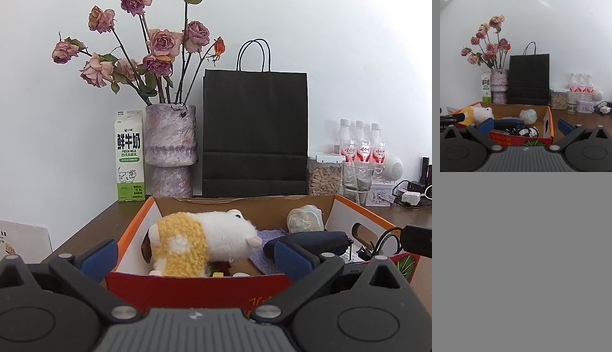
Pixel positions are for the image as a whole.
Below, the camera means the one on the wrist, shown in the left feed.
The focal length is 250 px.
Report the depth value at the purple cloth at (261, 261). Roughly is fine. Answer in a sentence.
From the lens, the purple cloth at (261, 261) is about 13in away.
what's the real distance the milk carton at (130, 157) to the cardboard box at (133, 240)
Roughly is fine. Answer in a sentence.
The distance of the milk carton at (130, 157) from the cardboard box at (133, 240) is about 15in.
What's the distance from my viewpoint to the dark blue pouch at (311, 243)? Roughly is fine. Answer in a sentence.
Along the camera's viewing axis, the dark blue pouch at (311, 243) is 9in out.
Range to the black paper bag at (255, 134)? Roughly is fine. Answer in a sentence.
The camera's distance to the black paper bag at (255, 134) comes out to 22in.
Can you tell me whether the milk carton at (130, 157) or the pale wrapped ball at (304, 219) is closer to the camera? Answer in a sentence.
Between the pale wrapped ball at (304, 219) and the milk carton at (130, 157), the nearer to the camera turns out to be the pale wrapped ball.
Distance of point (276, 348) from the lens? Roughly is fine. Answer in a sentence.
The z-distance from the camera to point (276, 348) is 2in.
